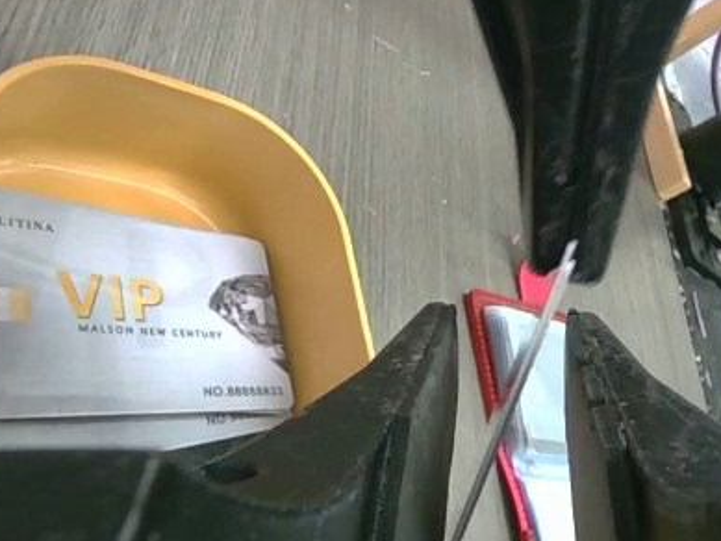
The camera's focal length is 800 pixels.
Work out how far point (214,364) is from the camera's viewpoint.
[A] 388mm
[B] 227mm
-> B
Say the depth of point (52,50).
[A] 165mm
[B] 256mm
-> B
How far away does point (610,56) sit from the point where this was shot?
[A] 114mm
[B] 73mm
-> A
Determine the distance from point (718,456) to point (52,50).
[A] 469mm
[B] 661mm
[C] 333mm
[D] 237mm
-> D
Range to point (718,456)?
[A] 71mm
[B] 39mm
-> A
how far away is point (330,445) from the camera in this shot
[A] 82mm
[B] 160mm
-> A
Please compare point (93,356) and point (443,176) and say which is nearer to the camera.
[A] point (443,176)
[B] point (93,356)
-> B
